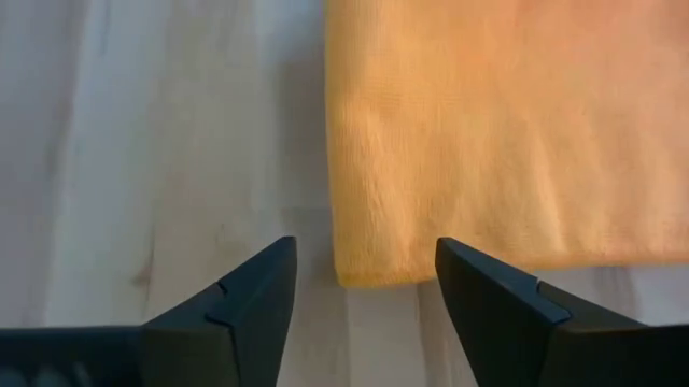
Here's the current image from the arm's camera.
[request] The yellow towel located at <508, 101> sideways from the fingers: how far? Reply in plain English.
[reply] Centering the tool tip on the yellow towel located at <508, 101> calls for a sideways translation of 6.8 centimeters to the right.
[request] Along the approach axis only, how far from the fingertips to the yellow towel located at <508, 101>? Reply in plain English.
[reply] Along the gripper's pointing direction, the yellow towel located at <508, 101> lies ahead of the fingertips by 7.5 centimeters.
